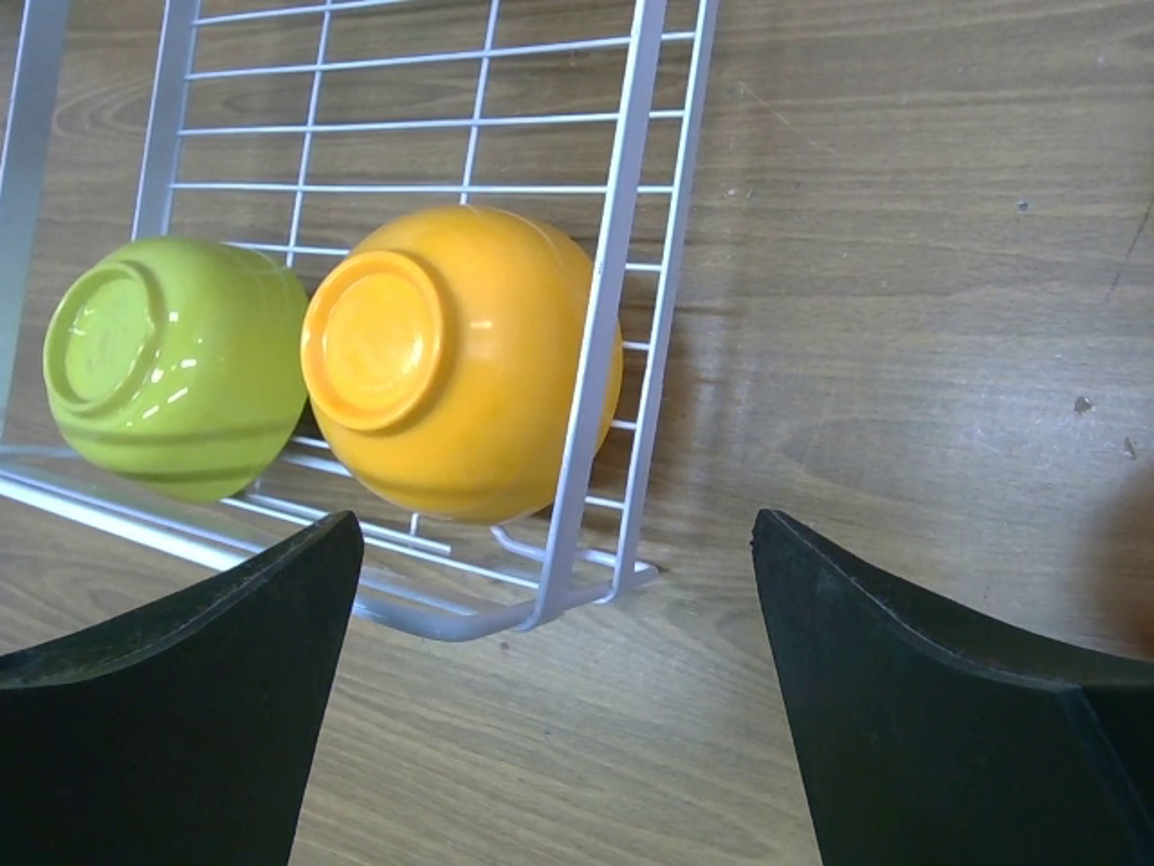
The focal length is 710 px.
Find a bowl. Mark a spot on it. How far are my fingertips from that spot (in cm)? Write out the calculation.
Where the fingertips would meet: pixel (552, 530), depth ≈ 14.9 cm
Bowl: pixel (442, 334), depth ≈ 19.3 cm
Forward = object depth - fingertip depth = 19.3 - 14.9 = 4.4 cm
Right of the fingertips ≈ -3.2 cm
Down from the fingertips ≈ -4.7 cm
Straight-line distance = sqrt(forward^2 + right^2 + down^2) = sqrt(4.4^2 + (-3.2)^2 + (-4.7)^2) = 7.2 cm
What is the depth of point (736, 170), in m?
0.271
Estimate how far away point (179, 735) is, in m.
0.083
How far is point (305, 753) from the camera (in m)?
0.120
